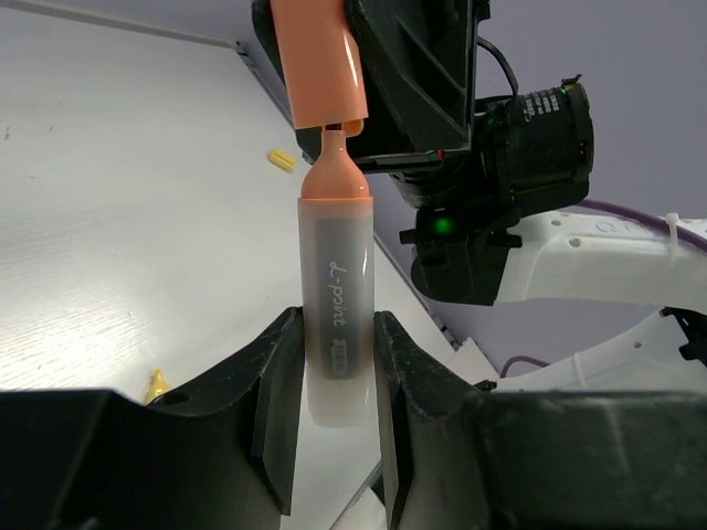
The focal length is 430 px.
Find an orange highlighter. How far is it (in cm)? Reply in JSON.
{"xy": [317, 46], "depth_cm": 12.0}
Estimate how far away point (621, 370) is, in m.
0.381
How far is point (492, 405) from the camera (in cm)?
3.4
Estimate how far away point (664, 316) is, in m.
0.373
